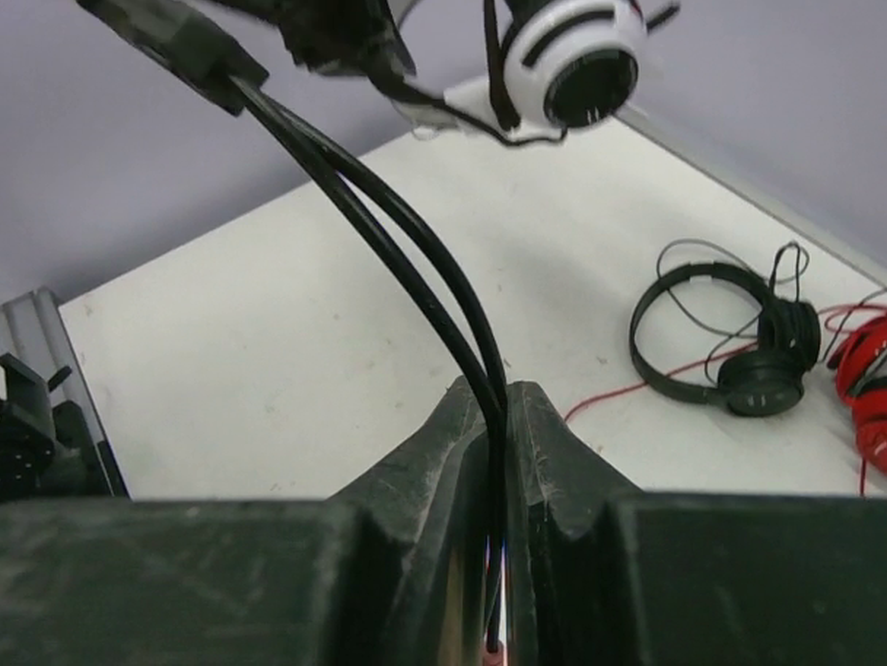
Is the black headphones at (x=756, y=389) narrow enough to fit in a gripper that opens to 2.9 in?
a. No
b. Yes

a

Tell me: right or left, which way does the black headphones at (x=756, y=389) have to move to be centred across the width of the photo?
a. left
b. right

a

